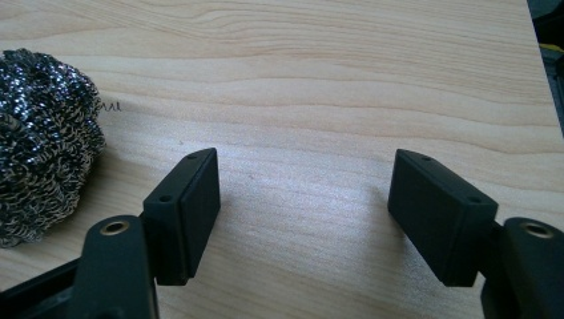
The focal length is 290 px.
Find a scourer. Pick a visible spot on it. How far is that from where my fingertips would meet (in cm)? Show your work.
Where the fingertips would meet: pixel (304, 176), depth: about 11.2 cm
Scourer: pixel (43, 140), depth: about 7.7 cm
Forward = object depth - fingertip depth = 7.7 - 11.2 = -3.5 cm
Right of the fingertips: about -7.3 cm
Down from the fingertips: about -1.2 cm
Straight-line distance = sqrt(forward^2 + right^2 + down^2) = sqrt((-3.5)^2 + (-7.3)^2 + (-1.2)^2) = 8.2 cm
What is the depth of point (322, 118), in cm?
12.6
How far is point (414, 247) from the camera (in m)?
0.101
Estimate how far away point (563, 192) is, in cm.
11.1
